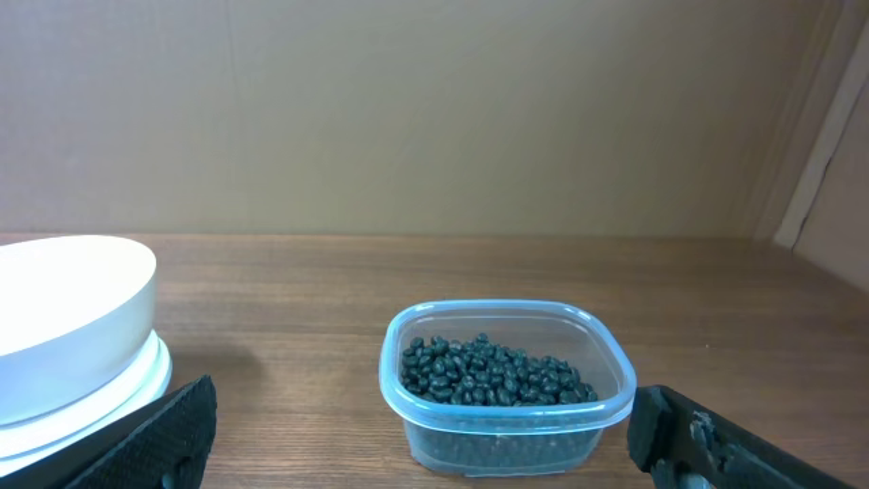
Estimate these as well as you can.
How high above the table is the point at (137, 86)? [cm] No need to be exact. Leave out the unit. 20
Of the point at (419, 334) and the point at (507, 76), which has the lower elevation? point at (419, 334)
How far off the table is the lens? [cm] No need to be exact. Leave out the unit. 26
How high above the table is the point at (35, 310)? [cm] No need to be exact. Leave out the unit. 5
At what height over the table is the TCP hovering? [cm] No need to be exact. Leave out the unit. 19
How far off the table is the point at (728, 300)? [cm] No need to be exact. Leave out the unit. 0
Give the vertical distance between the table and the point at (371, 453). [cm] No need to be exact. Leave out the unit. 0
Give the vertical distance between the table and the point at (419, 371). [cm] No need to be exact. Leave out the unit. 6
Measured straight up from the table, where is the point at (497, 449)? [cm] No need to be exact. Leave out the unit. 4
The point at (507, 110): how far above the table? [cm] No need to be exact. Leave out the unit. 18
